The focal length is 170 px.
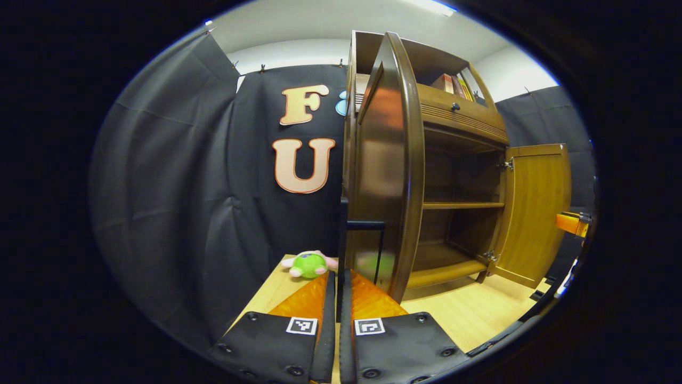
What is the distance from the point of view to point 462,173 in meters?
0.662

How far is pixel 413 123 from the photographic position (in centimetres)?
11.4

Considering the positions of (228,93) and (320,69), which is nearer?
(228,93)

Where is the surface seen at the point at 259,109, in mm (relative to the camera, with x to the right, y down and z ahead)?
(-494, -591, 840)

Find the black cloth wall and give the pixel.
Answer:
(175,176)

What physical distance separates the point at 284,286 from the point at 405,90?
69.8 centimetres

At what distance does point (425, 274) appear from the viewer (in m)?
0.498

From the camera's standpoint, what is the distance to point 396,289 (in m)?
0.120

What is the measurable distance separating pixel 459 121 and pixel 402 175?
0.437 m

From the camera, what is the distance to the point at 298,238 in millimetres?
959

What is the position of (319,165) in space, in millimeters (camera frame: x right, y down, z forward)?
(-109, -175, 873)

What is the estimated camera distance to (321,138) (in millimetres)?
855

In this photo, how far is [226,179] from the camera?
72.9cm

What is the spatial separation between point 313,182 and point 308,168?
0.085 meters

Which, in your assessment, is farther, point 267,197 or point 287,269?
point 267,197

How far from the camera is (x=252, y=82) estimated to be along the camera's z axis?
821 millimetres

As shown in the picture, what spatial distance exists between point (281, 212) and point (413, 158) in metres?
0.911

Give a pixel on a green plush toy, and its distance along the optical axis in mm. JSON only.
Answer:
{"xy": [309, 263], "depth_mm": 615}

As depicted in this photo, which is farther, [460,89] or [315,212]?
[315,212]
